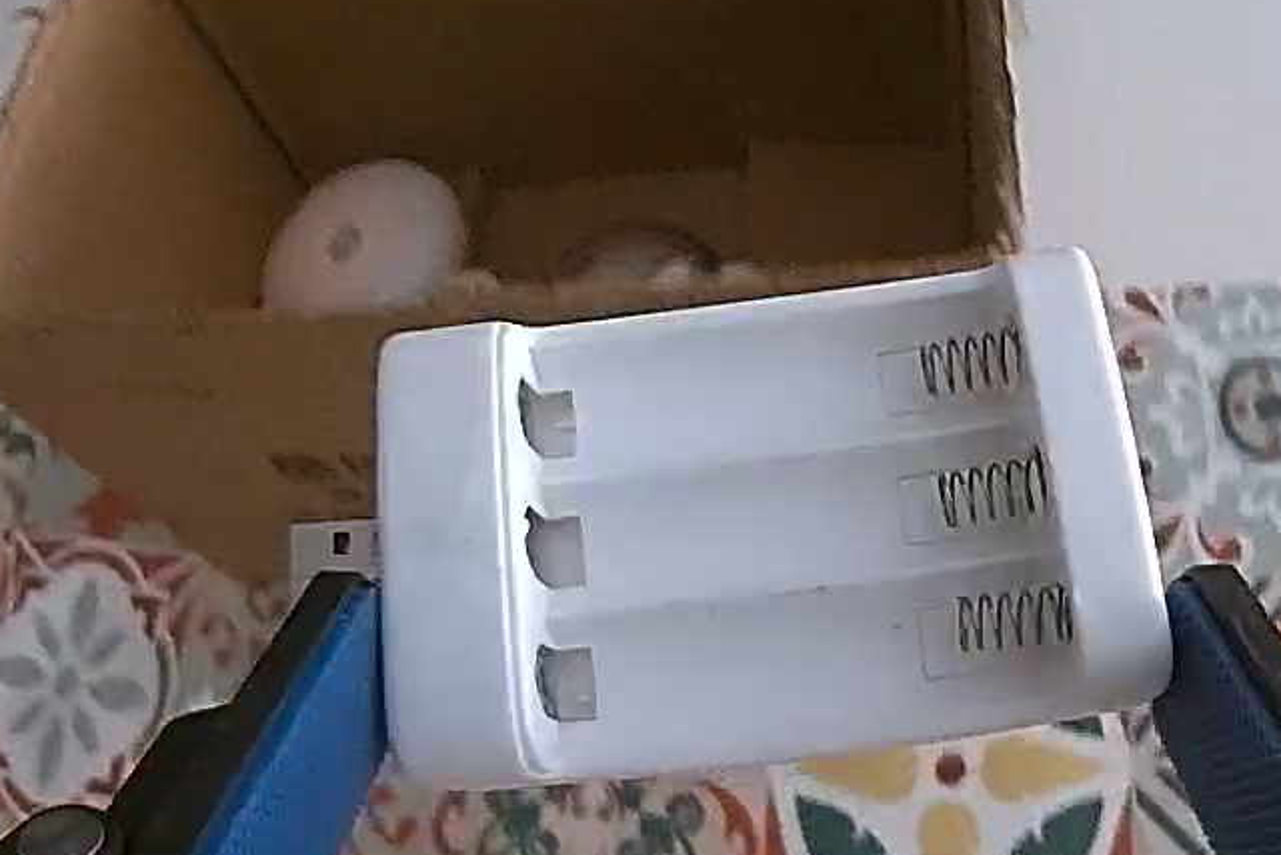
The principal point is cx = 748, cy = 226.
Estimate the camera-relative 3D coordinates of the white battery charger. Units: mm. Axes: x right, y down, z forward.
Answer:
(3, 25, 118)
